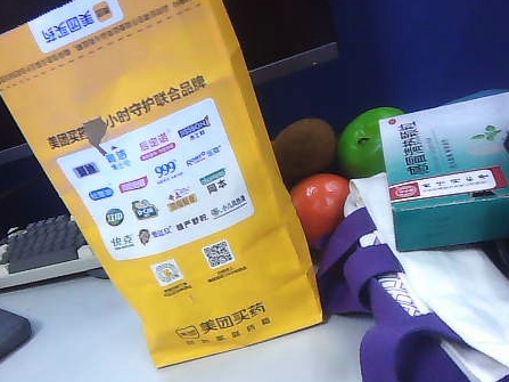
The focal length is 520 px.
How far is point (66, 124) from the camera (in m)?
0.34
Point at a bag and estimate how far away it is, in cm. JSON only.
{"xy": [126, 92], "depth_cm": 32.5}
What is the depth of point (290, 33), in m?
0.52
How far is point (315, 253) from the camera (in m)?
0.46
